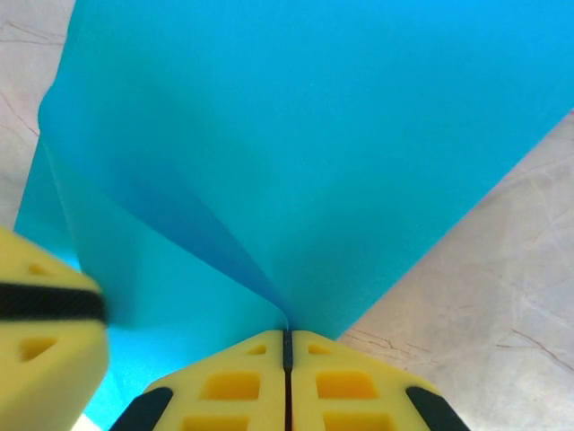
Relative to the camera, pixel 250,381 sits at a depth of 70 mm.
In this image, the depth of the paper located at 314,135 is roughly 74 mm.
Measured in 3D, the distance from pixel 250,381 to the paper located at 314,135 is 52 mm.
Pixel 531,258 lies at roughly 71 mm from the camera.
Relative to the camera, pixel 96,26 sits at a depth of 80 mm.
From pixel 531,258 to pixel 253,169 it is 61 mm.
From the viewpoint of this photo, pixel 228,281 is 91 mm away.
